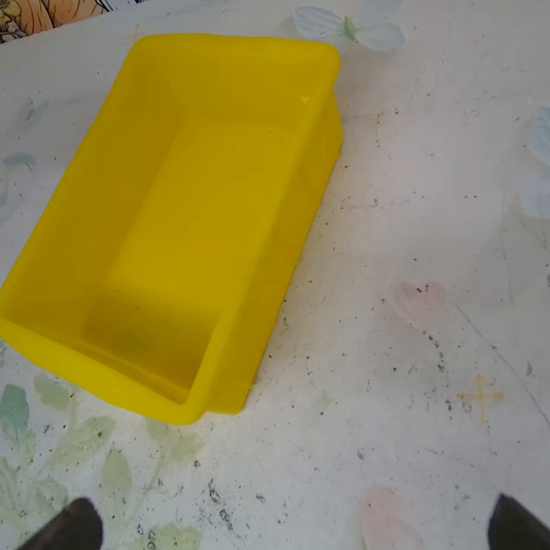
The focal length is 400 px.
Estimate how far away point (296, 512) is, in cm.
24.6
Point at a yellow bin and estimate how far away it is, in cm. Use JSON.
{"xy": [143, 293], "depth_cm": 32.8}
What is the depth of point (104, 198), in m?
0.319
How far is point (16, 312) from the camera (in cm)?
27.4
